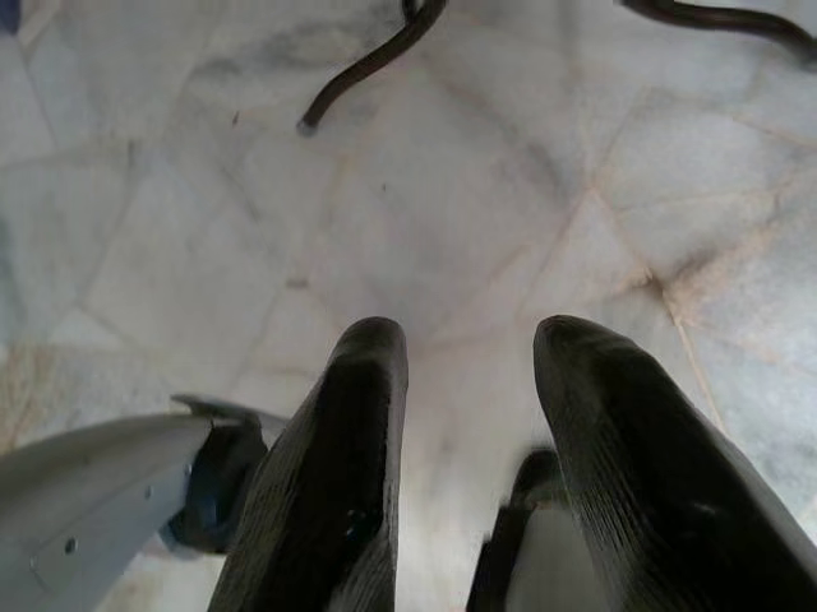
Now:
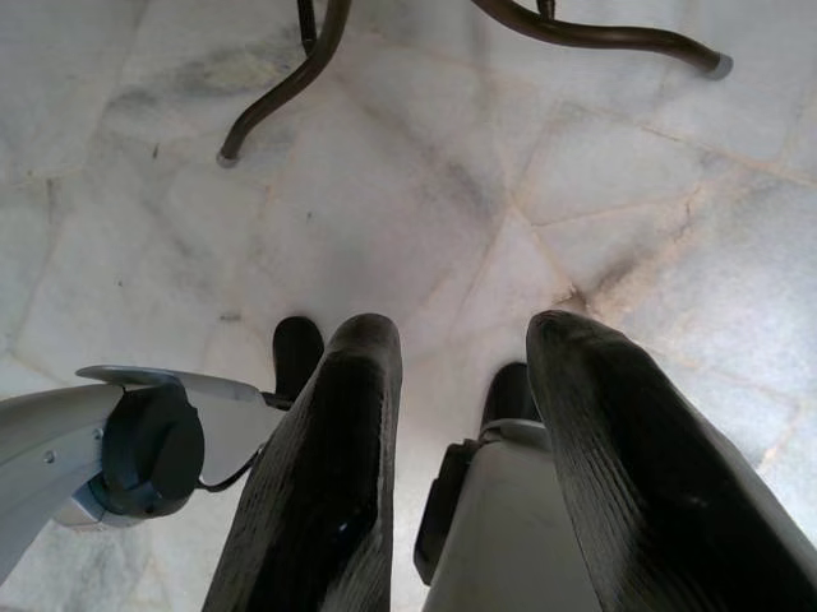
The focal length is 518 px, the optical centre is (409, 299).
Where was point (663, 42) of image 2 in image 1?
[766, 25]
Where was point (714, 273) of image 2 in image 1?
[801, 268]
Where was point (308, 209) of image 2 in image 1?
[383, 182]
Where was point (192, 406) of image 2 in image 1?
moved
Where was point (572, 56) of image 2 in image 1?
[664, 44]
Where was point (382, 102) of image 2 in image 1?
[465, 81]
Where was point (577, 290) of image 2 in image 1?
[654, 276]
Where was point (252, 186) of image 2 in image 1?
[328, 156]
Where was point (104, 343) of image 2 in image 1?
[169, 301]
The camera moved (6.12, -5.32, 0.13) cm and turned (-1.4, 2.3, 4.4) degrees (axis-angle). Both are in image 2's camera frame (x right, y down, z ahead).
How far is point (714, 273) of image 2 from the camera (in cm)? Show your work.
In image 1: (801, 268)
Lens distortion: small
Corrected for the turn = (801, 268) rotated by (1.4, -2.3, -4.4) degrees = (766, 228)
Shift in x = 766 - 714 = 52 px
Pixels from centre = 766 - 409 = 357 px
Depth = (focal length * move right - pixels from centre * move ahead) / shift = (518 * 6.12 - 357 * 0.13) / 52 = (3170.16 - 46.41) / 52 = 3123.75 / 52 = 60.1 cm
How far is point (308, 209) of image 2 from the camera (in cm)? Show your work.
In image 1: (383, 182)
Lens distortion: small
Corrected for the turn = (383, 182) rotated by (1.4, -2.3, -4.4) degrees = (352, 171)
Shift in x = 352 - 308 = 44 px
Pixels from centre = 352 - 409 = -57 px
Depth = (focal length * move right - pixels from centre * move ahead) / shift = (518 * 6.12 - (-57) * 0.13) / 44 = (3170.16 - (-7.41)) / 44 = 3177.57 / 44 = 72.2 cm
